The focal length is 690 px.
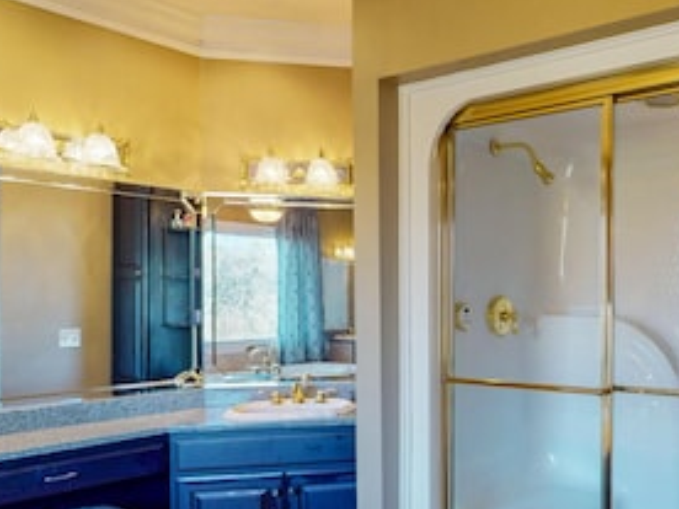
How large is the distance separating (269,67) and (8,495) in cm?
226

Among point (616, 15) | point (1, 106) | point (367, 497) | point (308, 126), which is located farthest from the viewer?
point (308, 126)

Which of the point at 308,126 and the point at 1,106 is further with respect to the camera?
the point at 308,126

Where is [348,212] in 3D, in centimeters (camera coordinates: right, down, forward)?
(6, -21, 357)

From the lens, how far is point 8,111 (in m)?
3.05

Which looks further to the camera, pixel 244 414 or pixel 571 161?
pixel 244 414

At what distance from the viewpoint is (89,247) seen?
10.6 ft

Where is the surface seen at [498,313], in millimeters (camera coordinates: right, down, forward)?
(619, 230, 2581)

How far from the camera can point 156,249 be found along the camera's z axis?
3394 millimetres

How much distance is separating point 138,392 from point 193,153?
47.1 inches

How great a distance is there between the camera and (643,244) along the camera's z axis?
2378 millimetres

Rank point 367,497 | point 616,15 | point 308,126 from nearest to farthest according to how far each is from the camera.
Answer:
point 616,15 → point 367,497 → point 308,126

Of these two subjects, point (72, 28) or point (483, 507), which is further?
point (72, 28)

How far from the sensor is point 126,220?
10.9 feet

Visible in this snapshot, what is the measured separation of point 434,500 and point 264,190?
1.90 meters

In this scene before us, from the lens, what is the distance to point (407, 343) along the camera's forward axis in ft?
7.48

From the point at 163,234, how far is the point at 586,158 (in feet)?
6.56

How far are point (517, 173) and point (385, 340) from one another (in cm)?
88

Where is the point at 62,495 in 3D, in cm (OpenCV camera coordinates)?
(-111, 100, 294)

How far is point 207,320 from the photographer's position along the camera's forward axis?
350 cm

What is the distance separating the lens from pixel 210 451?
292cm

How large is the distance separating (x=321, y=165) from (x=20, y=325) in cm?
152

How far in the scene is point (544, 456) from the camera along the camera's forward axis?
2559 millimetres
